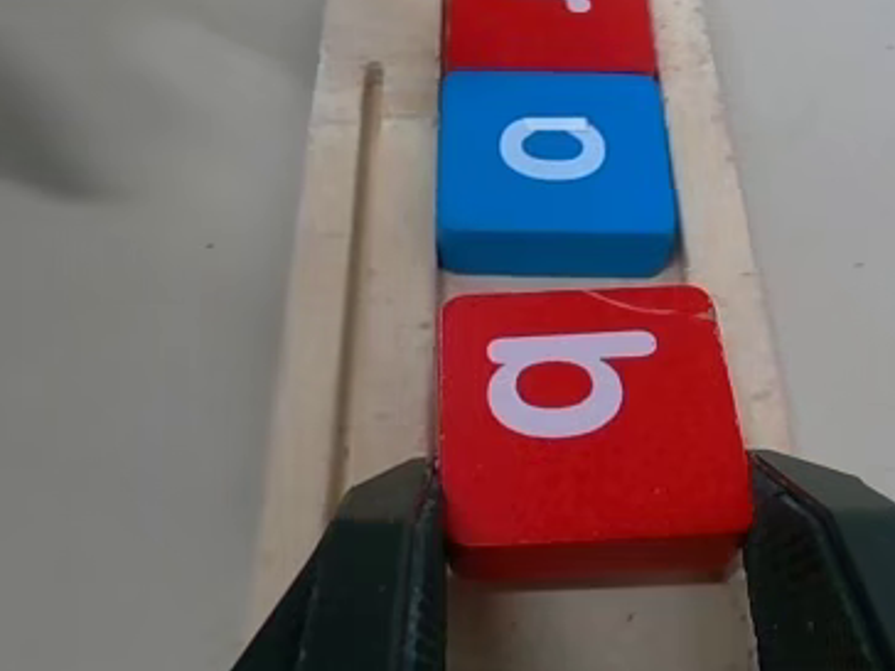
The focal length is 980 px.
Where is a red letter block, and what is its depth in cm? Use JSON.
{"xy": [591, 433], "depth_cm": 9.7}
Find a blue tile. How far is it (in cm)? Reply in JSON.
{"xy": [551, 183], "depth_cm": 13.1}
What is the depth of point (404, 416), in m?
0.118
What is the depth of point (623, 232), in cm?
12.7
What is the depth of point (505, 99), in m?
0.139
